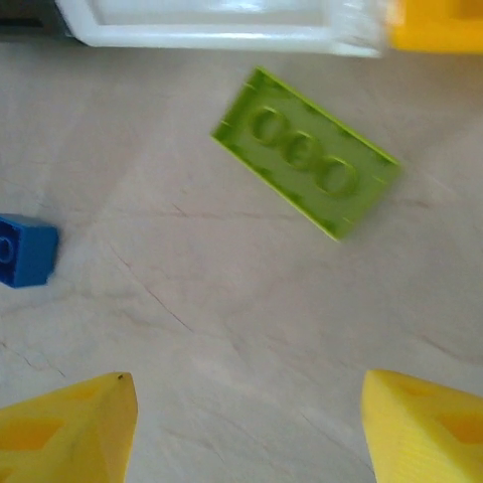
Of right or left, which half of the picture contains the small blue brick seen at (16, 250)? Left
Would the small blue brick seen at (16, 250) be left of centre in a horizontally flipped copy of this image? No
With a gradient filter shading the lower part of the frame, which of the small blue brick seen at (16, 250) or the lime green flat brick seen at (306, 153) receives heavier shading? The small blue brick
